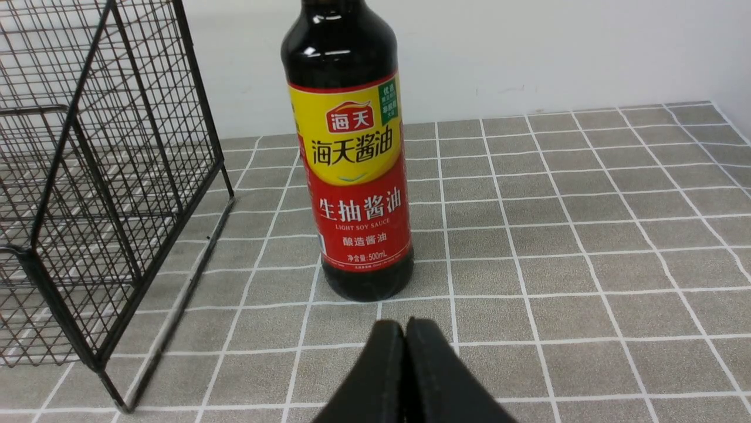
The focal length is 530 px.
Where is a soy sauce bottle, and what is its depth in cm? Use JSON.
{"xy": [340, 40], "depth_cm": 25.7}
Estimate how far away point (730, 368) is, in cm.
31.2
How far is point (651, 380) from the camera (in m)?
0.310
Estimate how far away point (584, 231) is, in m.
0.427
